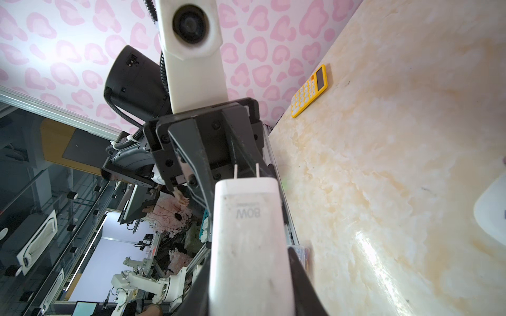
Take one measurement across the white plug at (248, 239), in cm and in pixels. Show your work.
True span ≈ 2.9 cm
Opposite edges: (212, 241), (285, 239)
Span in pixels = √((285 − 212)² + (241 − 239)²) = 73 px
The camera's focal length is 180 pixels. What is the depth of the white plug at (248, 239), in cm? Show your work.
Distance from the camera = focal length × true span / span in pixels = 180 × 2.9 / 73 = 7.2 cm
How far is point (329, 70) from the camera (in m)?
0.482
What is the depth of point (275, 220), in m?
0.072
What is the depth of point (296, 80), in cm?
64.4
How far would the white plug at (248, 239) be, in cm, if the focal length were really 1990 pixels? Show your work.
Distance from the camera = focal length × true span / span in pixels = 1990 × 2.9 / 73 = 79.1 cm
